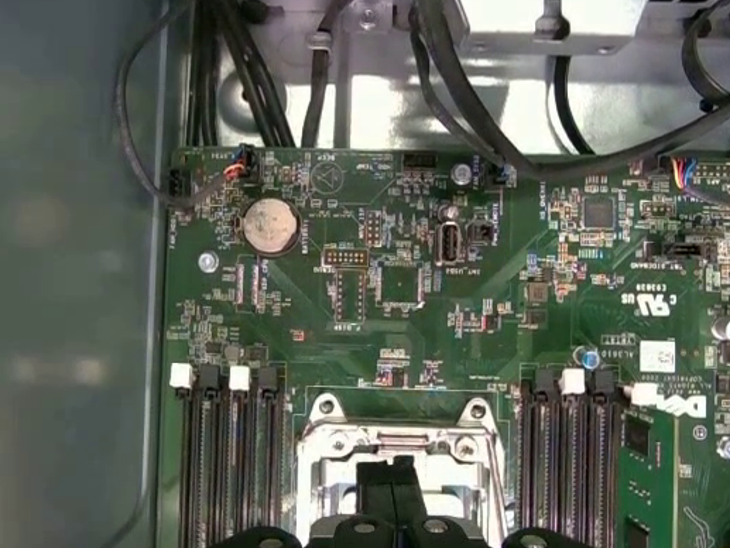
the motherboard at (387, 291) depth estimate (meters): 0.21
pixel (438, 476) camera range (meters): 0.20
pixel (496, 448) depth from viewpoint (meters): 0.21
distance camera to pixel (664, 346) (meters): 0.21
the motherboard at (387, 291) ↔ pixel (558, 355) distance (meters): 0.07
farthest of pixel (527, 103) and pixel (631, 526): pixel (527, 103)
